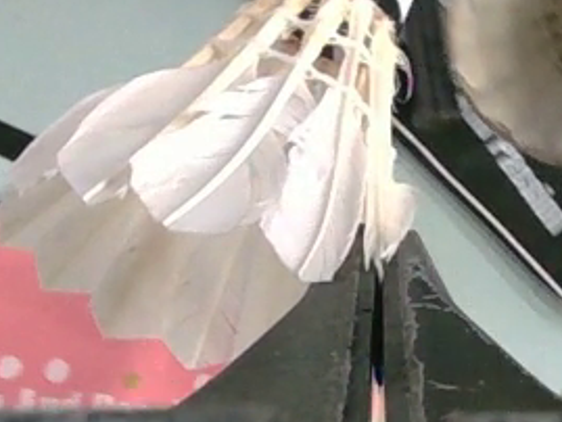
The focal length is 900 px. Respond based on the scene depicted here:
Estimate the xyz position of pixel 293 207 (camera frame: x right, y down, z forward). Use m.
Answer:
(0.002, -0.001, 0.121)

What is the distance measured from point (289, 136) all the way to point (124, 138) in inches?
0.90

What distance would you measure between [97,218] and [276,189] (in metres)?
0.03

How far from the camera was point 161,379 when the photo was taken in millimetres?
504

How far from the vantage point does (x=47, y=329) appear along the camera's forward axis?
0.50m

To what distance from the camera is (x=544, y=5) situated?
233 mm

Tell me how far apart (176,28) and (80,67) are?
2.48 inches

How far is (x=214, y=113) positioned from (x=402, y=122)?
0.44m

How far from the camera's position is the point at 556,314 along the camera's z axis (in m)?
0.56

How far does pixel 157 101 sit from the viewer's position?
0.13 metres

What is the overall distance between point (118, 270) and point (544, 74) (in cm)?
15.1

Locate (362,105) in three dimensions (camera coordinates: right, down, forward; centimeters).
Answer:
(1.3, -1.6, 13.6)

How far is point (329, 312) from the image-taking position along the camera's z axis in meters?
0.10

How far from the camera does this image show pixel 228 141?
12.7 cm

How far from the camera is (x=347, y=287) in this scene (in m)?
0.11

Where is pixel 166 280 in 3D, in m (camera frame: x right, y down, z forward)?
(-0.015, 0.009, 0.127)

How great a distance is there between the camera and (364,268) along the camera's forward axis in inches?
4.65
